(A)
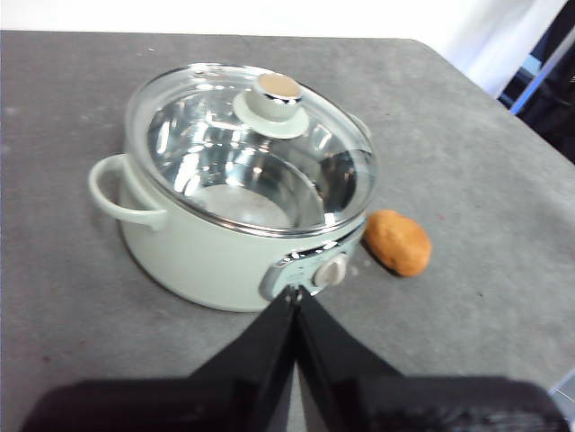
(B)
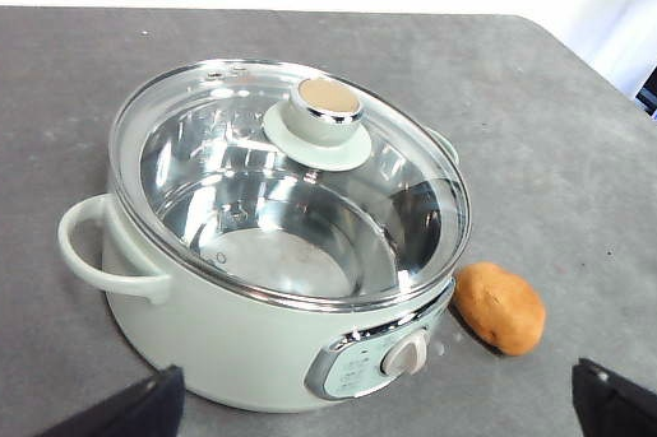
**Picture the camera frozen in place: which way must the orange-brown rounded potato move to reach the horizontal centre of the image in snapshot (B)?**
Left

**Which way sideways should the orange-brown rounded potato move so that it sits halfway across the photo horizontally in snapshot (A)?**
Left

